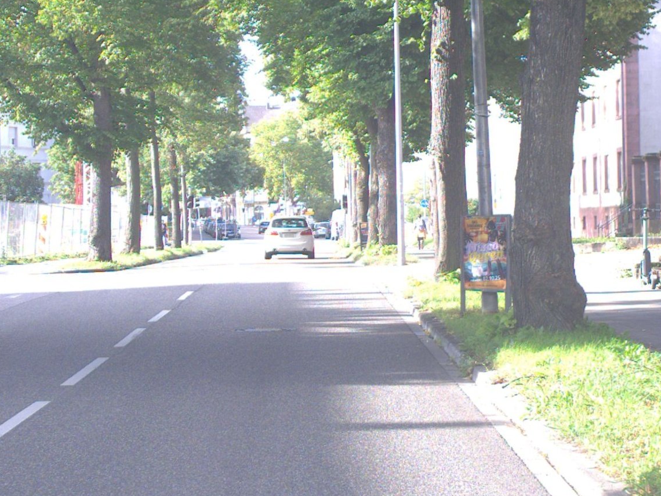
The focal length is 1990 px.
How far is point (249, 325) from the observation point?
24.9 meters

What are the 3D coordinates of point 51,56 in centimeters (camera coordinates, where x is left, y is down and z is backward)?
(797, -544, -5673)

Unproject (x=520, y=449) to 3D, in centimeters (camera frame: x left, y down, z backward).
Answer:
(-119, 125, -1240)

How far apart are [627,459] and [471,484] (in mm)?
857

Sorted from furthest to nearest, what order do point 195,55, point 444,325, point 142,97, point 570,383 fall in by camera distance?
point 195,55 → point 142,97 → point 444,325 → point 570,383

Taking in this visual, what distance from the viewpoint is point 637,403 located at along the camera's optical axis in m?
13.3

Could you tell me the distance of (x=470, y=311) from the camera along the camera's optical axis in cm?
2469

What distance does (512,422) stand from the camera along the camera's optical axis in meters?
13.9

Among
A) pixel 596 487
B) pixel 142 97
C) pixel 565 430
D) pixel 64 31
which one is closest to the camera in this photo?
pixel 596 487

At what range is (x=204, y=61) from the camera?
220 feet

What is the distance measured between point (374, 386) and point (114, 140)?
137ft

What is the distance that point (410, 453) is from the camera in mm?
12307

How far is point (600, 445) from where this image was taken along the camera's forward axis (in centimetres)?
1148

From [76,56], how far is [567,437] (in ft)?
150

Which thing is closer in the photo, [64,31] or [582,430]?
[582,430]

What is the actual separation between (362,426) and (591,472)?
3218 mm

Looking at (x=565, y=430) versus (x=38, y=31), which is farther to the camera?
(x=38, y=31)

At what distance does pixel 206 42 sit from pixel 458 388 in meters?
51.4

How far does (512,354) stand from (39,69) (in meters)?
41.9

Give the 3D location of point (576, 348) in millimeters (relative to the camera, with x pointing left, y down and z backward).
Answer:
(-2089, 851, -16886)

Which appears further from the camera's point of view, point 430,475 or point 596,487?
point 430,475

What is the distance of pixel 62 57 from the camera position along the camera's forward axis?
56632 mm

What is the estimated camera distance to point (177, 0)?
185 feet
